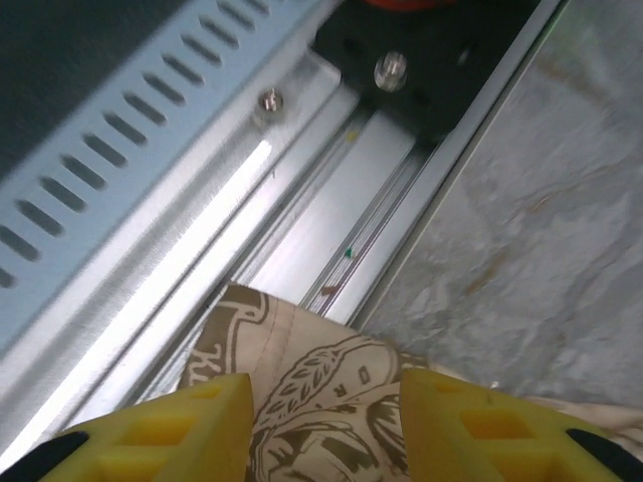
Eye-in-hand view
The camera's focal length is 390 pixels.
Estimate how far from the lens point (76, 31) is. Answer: It's roughly 15.0 cm from the lens.
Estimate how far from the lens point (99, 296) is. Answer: It's roughly 13.4 cm from the lens.
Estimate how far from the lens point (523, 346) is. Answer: It's roughly 15.8 cm from the lens.
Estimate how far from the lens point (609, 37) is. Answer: It's roughly 19.6 cm from the lens.
